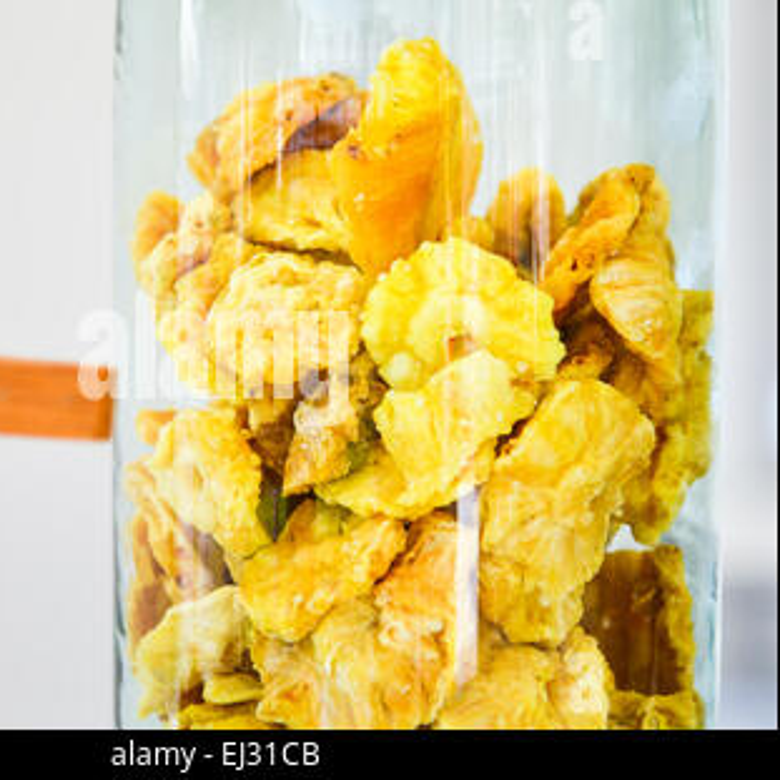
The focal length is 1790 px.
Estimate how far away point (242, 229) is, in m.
0.329
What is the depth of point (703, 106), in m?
0.342
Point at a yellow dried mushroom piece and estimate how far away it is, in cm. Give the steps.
Location: (558, 507)
Endpoints: (507, 635), (605, 384)
Size in pixels = √((605 − 507)² + (635 − 384)²) = 269 px
Actual size ≈ 4.7 cm
Distance = focal length × actual size ÷ size in pixels = 1790 × 4.7 ÷ 269 = 31.3 cm
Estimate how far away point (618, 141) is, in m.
0.332
